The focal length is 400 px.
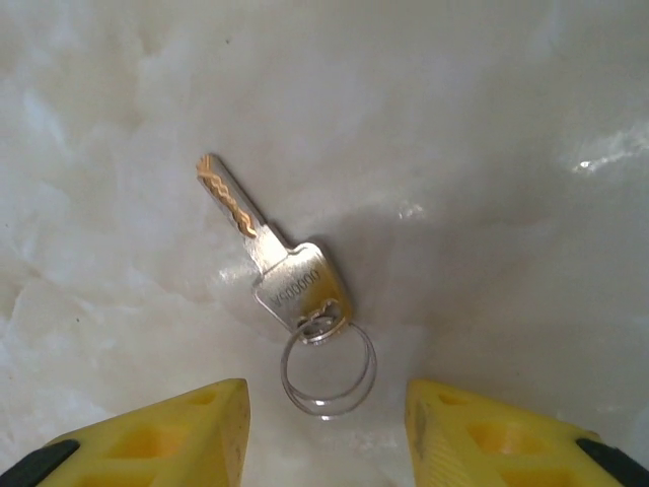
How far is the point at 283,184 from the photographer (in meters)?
0.092

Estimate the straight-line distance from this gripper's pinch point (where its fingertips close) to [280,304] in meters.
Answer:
0.025

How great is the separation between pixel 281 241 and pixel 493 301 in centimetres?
4.9

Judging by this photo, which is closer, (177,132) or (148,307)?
(177,132)

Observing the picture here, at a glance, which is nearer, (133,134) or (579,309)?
(579,309)

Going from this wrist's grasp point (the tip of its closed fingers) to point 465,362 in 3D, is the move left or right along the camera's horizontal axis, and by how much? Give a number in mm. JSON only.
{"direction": "right", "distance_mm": 31}

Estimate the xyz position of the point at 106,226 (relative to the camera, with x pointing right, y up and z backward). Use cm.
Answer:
(-6.3, 0.6, -11.5)

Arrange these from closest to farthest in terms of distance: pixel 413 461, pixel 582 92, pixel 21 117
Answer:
pixel 582 92 < pixel 413 461 < pixel 21 117

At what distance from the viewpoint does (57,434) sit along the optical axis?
155 mm

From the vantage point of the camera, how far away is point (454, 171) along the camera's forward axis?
7.9cm

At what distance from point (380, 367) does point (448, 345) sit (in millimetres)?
18

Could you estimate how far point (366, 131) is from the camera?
0.270ft

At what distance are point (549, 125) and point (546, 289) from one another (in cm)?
3.2

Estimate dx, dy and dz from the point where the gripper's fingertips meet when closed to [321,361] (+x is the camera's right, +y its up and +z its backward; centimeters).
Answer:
(-0.1, 0.6, -0.9)

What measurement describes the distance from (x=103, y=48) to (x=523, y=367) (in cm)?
12.4

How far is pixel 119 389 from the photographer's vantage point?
134mm

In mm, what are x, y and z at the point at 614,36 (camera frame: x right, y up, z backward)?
(47, 35, -65)

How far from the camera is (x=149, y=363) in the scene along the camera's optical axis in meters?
0.125

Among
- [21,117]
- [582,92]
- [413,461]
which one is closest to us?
[582,92]

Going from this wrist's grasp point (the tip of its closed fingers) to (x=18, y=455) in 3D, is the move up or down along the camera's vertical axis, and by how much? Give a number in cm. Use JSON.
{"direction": "down", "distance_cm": 5.4}

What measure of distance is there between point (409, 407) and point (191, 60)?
94mm

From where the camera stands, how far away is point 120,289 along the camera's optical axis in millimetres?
120

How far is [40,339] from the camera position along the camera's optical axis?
0.142 m

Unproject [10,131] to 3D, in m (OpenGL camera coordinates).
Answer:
(-0.094, 0.035, -0.118)

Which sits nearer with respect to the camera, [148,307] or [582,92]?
[582,92]

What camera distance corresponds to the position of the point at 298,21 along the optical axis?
0.081 metres

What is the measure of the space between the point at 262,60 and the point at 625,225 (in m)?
0.078
